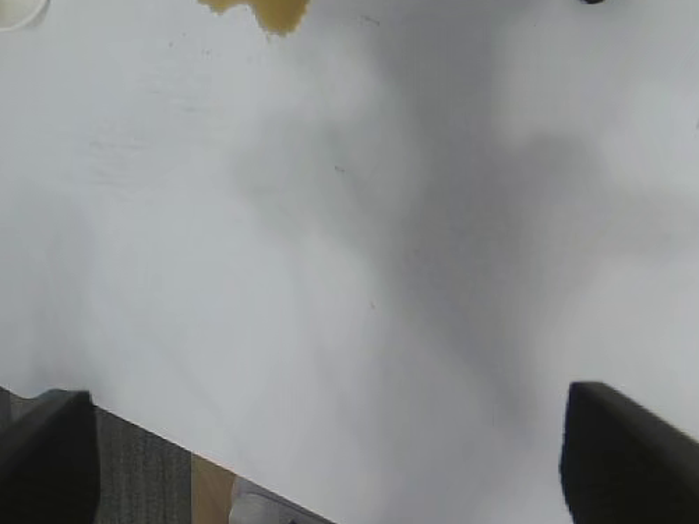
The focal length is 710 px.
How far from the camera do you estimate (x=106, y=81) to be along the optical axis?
0.436 metres

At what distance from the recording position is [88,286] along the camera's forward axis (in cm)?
46.9

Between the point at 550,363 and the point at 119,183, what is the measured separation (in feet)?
0.922

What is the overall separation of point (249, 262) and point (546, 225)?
0.538ft

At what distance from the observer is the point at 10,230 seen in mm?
511

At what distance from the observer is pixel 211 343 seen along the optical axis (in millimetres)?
411

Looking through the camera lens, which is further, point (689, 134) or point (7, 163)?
point (7, 163)

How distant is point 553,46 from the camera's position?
0.941ft

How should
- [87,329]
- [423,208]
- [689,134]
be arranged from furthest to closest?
[87,329] > [423,208] > [689,134]

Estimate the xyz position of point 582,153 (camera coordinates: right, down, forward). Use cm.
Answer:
(9.1, -4.3, 28.6)

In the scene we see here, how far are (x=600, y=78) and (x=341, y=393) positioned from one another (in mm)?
190

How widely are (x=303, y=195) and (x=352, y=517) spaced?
16.7 cm

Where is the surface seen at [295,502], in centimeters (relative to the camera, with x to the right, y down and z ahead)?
(-2.9, 13.0, 38.7)

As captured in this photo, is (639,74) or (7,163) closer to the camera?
(639,74)

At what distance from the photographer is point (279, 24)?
0.358 m

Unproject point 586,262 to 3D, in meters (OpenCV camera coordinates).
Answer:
(0.094, 0.000, 0.291)

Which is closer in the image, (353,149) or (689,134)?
(689,134)

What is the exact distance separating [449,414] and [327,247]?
10.0 cm

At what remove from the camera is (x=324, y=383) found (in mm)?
369

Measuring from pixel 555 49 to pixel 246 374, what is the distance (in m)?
0.231

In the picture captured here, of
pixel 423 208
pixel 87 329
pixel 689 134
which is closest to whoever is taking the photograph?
pixel 689 134

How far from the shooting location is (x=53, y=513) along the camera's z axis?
9.8 cm

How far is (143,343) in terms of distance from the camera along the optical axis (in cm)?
44.5
